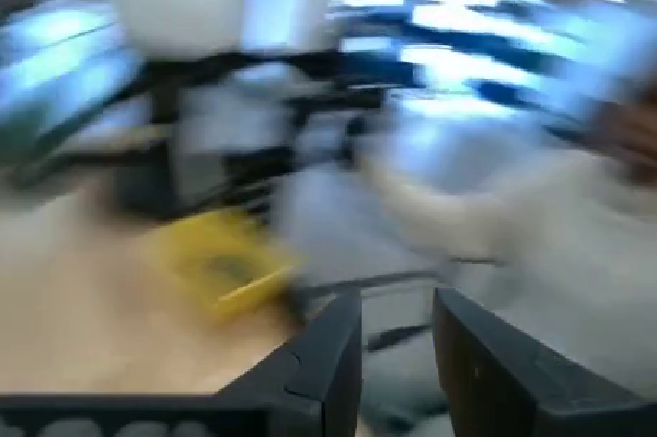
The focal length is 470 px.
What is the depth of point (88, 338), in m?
0.477
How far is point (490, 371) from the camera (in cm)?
7.2
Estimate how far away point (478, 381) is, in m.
0.077
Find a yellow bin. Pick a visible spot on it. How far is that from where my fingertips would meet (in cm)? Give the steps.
Where the fingertips would meet: pixel (403, 310), depth ≈ 11.0 cm
Yellow bin: pixel (233, 267), depth ≈ 62.9 cm
Forward = object depth - fingertip depth = 62.9 - 11.0 = 51.9 cm
Right of the fingertips ≈ -18.0 cm
Down from the fingertips ≈ 3.3 cm
Straight-line distance = sqrt(forward^2 + right^2 + down^2) = sqrt(51.9^2 + (-18.0)^2 + 3.3^2) = 55.0 cm
